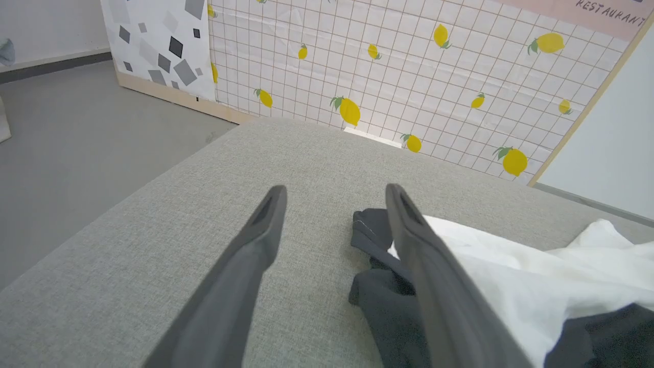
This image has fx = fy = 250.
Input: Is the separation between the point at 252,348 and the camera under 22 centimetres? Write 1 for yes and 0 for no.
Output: 1
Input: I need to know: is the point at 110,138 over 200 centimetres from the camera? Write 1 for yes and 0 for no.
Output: 0
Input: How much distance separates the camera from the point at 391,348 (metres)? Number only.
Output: 0.143
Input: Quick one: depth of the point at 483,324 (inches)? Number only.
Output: 2.1
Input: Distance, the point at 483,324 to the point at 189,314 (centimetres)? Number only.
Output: 6.7
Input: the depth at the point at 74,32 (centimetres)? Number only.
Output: 122.2
